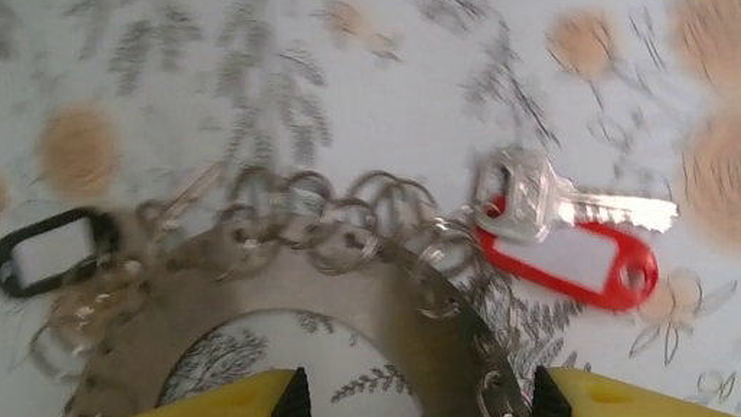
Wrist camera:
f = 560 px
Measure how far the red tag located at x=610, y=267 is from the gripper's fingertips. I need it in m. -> 0.076 meters
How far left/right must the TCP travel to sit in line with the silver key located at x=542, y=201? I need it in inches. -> right 1.3 inches
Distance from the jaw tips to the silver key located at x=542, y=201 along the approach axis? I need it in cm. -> 6.9 centimeters
